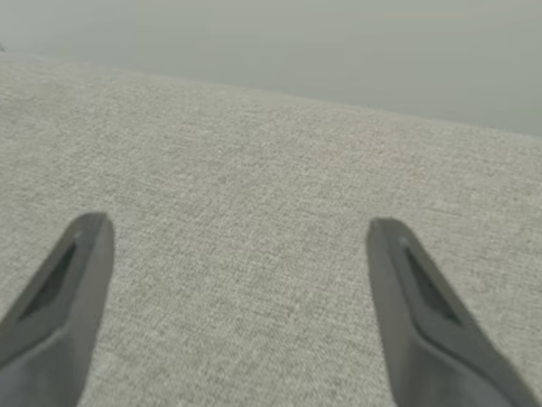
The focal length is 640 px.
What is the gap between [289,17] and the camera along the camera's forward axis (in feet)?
1.761

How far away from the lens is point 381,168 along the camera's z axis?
10.05 inches

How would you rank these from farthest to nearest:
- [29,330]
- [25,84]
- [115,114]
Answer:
[25,84]
[115,114]
[29,330]

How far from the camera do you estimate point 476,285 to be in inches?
7.62

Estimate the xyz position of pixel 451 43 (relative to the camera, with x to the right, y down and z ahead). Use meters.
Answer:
(0.134, -0.120, 0.487)

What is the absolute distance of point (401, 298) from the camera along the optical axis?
91 mm

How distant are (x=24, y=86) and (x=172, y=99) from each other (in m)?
0.086

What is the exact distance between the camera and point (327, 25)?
20.67 inches

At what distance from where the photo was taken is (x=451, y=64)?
19.55 inches

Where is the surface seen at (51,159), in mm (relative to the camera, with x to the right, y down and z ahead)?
(-90, -18, 257)

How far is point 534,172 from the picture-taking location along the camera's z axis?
0.841ft

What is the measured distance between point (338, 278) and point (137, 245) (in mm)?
66

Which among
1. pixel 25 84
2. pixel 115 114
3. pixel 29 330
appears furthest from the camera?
pixel 25 84

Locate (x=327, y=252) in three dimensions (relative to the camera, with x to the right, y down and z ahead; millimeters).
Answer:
(18, 15, 205)

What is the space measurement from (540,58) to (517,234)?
293mm

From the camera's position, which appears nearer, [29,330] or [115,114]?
[29,330]

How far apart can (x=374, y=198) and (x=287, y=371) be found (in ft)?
0.288

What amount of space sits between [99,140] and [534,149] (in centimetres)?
18.4

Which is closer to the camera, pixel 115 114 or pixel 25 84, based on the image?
pixel 115 114

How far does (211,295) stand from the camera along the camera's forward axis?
188mm

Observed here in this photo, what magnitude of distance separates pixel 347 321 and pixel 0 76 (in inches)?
10.48

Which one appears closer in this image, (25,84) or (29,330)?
(29,330)

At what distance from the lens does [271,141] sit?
10.80 inches
